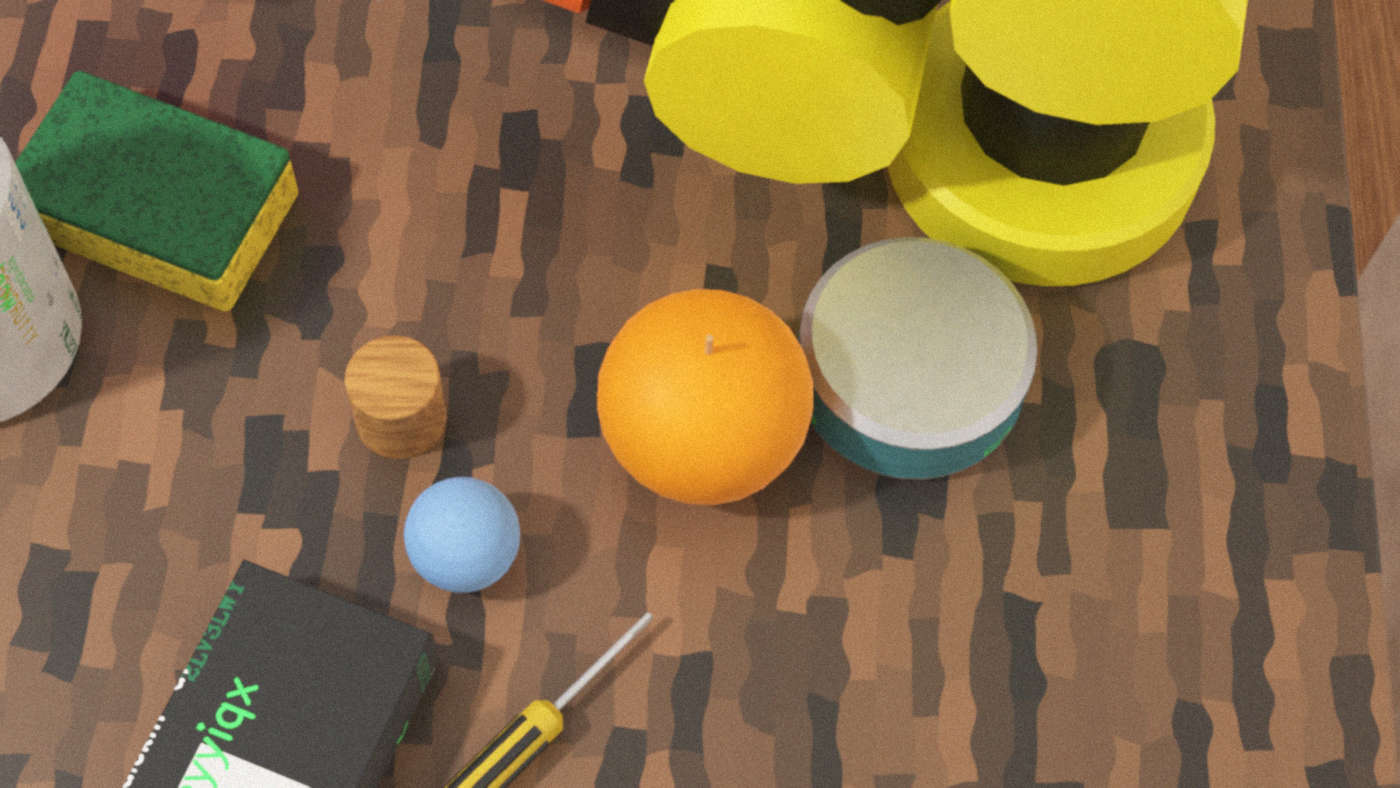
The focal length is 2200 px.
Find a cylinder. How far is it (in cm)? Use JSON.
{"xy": [396, 396], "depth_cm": 76.5}
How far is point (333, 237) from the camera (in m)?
0.832
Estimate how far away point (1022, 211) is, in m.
0.805
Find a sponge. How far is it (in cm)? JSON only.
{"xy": [156, 189], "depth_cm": 80.3}
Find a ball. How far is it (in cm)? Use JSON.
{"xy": [462, 534], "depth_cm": 74.0}
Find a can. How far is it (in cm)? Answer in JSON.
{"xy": [916, 357], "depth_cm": 77.8}
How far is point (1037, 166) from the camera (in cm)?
80.3
